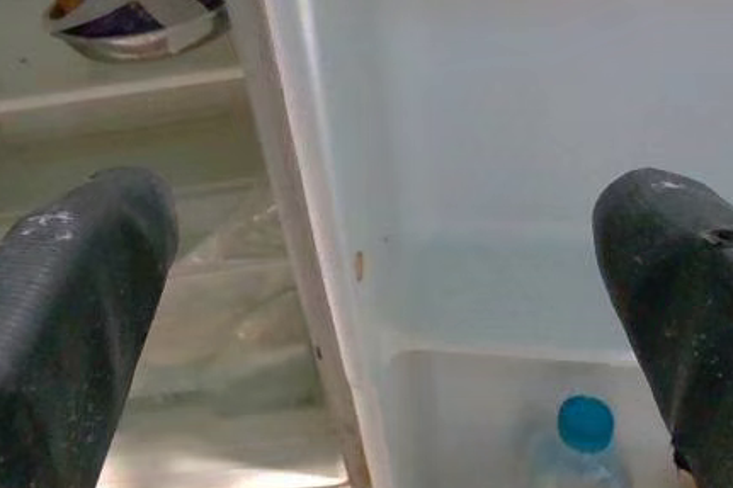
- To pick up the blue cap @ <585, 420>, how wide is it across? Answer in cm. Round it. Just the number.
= 3
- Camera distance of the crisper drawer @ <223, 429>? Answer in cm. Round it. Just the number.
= 69
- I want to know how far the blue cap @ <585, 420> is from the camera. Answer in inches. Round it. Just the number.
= 16
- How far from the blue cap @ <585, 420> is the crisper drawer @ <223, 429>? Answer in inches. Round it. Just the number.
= 16
